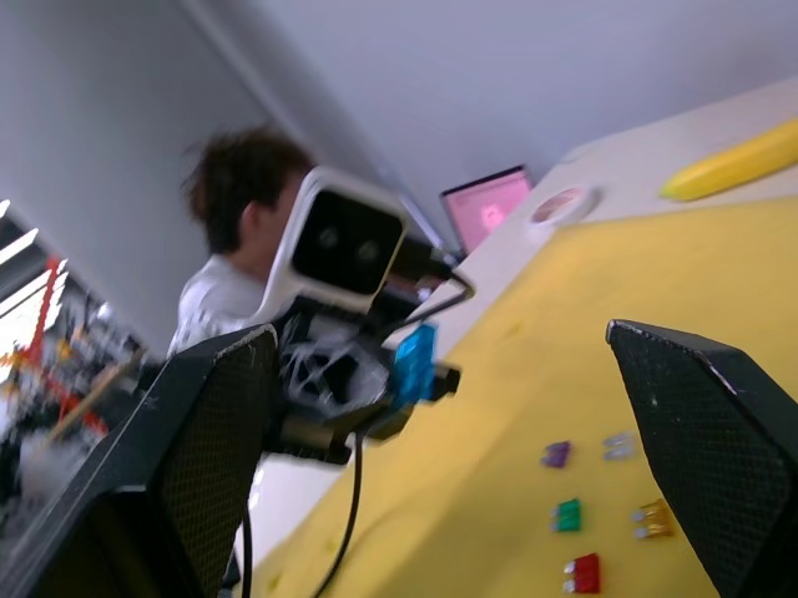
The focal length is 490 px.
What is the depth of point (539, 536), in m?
0.272
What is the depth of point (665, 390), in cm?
8.4
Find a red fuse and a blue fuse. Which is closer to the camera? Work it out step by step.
Red fuse: at (582, 569), depth ≈ 23.9 cm
Blue fuse: at (414, 358), depth ≈ 17.9 cm
Depths: 17.9 < 23.9
Closer: blue fuse
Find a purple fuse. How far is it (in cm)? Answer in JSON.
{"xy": [555, 455], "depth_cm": 31.1}
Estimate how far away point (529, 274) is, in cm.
56.5
